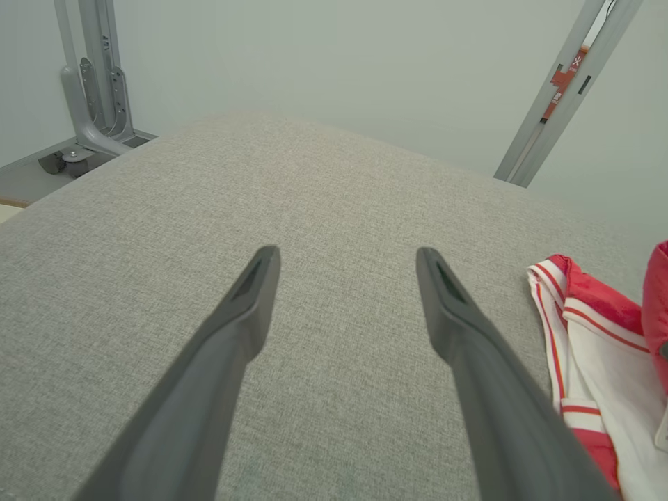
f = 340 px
Q1. I'd like the distance from the camera to pixel <632, 153>. [centimetres] Return JSON.
A1. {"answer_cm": 65.9}

Q2. What is the distance between the camera and pixel <642, 149> in centimetres? Return JSON.
A2. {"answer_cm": 65.0}

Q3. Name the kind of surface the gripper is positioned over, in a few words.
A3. A grey, fabric-like surface

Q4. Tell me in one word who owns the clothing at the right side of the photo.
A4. Unknown

Q5. depth from camera for the wall at pixel <344, 62>
[centimetres] Return JSON.
A5. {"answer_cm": 71.3}

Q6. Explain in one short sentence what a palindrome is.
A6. A palindrome is a word or phrase that reads the same forwards and backwards.

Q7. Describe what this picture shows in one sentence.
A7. Two grey gripper fingers reach over a grey fabric-like surface with red and white cloth at the right and pale panels in the background.

